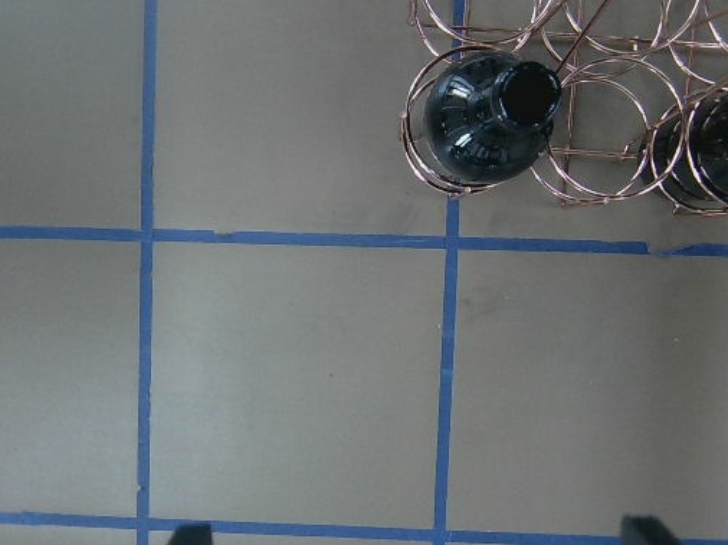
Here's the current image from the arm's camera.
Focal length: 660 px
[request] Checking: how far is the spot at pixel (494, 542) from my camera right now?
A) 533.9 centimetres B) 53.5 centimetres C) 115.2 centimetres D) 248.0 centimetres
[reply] B)
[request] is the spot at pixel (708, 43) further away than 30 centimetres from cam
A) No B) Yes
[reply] B)
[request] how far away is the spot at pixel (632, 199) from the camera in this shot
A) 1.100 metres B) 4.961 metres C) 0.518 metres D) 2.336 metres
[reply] C)
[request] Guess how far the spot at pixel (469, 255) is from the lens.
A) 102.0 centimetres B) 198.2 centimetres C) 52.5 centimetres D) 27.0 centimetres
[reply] C)
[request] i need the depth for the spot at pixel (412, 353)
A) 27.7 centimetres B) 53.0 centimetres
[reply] B)
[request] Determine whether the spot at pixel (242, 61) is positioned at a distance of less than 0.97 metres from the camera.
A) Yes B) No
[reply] A)
